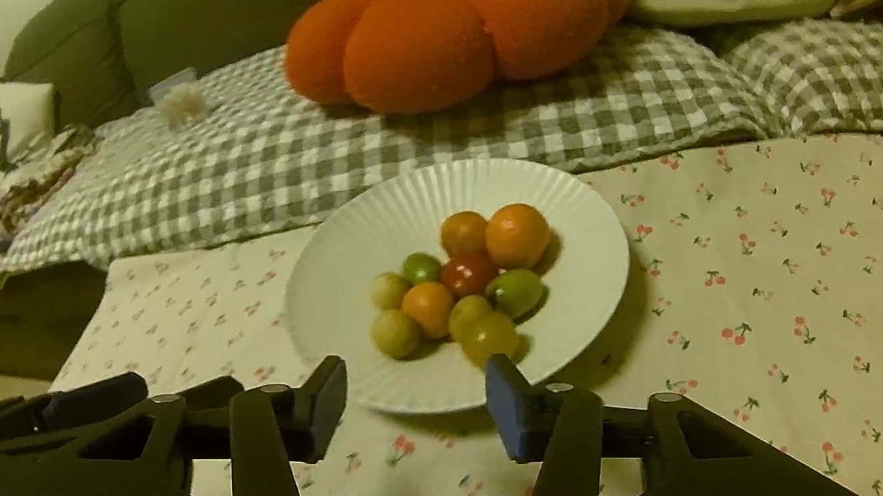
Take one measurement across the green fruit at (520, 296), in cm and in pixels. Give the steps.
True size: about 2.5 cm
Opposite edges: (503, 273), (530, 310)
Size in pixels = sqrt((530 - 503)^2 + (310 - 273)^2) = 46 px
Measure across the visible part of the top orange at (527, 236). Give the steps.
True size: about 3.9 cm
Opposite edges: (485, 236), (551, 236)
Size in pixels = 551 - 485 = 66 px
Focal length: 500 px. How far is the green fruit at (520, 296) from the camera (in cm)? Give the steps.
Depth = focal length * true size / size in pixels = 500 * 2.5 / 46 = 27.2 cm
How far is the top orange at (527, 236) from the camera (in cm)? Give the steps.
Depth = focal length * true size / size in pixels = 500 * 3.9 / 66 = 29.5 cm
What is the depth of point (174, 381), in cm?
34.1
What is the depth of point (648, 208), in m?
0.325
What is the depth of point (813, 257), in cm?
24.0
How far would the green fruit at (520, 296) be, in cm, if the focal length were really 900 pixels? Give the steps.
Depth = focal length * true size / size in pixels = 900 * 2.5 / 46 = 48.9 cm
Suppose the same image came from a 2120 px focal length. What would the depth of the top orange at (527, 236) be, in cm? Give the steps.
Depth = focal length * true size / size in pixels = 2120 * 3.9 / 66 = 125.3 cm
